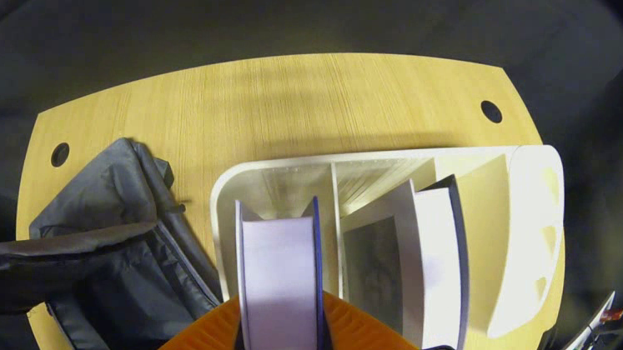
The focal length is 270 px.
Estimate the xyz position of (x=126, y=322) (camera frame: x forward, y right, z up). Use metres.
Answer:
(0.250, -0.250, -0.235)

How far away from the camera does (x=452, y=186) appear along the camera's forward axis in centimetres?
12.6

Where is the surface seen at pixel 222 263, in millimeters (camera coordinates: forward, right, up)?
(176, -63, -73)

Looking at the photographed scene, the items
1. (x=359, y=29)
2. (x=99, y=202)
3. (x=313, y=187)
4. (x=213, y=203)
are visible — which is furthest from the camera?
(x=359, y=29)

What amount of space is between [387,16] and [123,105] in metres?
0.49

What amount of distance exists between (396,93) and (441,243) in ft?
1.22

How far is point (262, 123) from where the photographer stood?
1.282 feet

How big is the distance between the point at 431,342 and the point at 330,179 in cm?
13.5

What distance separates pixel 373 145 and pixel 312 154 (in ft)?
0.30

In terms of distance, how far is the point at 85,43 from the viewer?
0.728 ft

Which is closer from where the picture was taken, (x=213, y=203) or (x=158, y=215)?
(x=213, y=203)

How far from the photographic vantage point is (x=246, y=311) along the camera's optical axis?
98 mm

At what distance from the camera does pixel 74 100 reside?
1.223 feet

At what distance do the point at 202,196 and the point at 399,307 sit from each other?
0.30 metres

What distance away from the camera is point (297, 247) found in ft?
0.36

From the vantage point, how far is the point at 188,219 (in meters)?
0.33

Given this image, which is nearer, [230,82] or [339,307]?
[339,307]

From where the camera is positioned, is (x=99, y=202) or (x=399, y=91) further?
(x=399, y=91)

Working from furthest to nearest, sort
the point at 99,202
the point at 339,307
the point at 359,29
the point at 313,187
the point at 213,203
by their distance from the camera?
the point at 359,29, the point at 99,202, the point at 313,187, the point at 213,203, the point at 339,307

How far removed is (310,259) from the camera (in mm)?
110

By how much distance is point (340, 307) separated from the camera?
0.384 feet

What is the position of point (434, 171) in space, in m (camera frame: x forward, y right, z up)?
(0.191, 0.096, 0.004)

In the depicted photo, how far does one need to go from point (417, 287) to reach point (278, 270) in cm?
7.1
